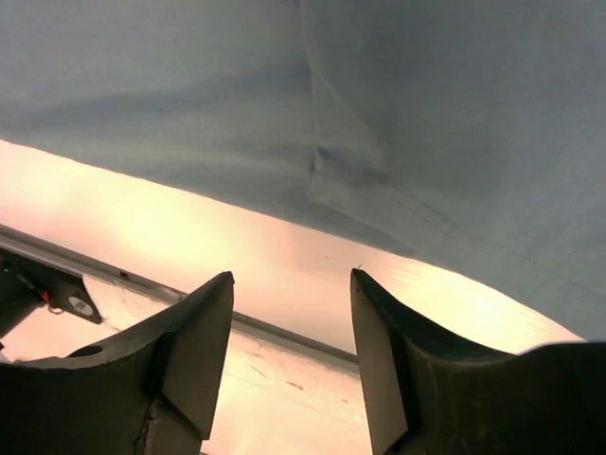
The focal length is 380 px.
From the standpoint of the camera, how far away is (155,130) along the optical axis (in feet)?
0.690

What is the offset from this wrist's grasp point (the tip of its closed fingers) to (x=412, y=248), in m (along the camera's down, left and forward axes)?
(-0.009, -0.062, 0.049)

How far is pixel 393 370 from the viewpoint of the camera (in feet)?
0.233

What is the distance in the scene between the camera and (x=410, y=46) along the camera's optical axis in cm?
13.6

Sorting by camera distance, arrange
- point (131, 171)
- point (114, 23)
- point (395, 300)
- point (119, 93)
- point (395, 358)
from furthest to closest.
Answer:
point (131, 171)
point (119, 93)
point (114, 23)
point (395, 300)
point (395, 358)

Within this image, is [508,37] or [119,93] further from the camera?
[119,93]

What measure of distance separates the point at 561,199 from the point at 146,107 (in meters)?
0.205

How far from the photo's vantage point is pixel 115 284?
0.357 meters

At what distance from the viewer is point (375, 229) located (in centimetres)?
19.9

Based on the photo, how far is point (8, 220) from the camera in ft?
1.167

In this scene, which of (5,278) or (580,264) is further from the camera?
(5,278)

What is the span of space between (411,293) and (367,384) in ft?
0.413

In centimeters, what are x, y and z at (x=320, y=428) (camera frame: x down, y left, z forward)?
(21.1, -1.7, 39.6)

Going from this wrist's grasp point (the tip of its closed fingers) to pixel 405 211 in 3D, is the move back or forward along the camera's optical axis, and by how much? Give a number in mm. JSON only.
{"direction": "forward", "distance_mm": 35}

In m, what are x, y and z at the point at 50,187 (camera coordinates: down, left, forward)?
(-0.034, 0.199, 0.290)

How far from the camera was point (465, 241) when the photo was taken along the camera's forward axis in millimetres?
183

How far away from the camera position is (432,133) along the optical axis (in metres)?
0.154

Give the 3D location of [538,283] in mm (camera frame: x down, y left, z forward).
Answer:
(26, -115, 183)

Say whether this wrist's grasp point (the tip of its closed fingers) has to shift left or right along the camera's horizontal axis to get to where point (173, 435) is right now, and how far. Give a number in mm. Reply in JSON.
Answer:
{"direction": "left", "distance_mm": 22}

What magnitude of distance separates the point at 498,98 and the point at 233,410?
0.455m

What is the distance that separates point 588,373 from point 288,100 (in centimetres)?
15.7

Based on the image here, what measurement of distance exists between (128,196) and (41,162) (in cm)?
7.7

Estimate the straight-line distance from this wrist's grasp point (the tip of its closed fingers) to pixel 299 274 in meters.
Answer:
0.097

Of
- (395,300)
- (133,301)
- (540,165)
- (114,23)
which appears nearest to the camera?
(395,300)

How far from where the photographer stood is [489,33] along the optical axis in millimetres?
125

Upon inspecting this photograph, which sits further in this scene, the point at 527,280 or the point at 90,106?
the point at 90,106

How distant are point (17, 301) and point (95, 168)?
9.83 inches
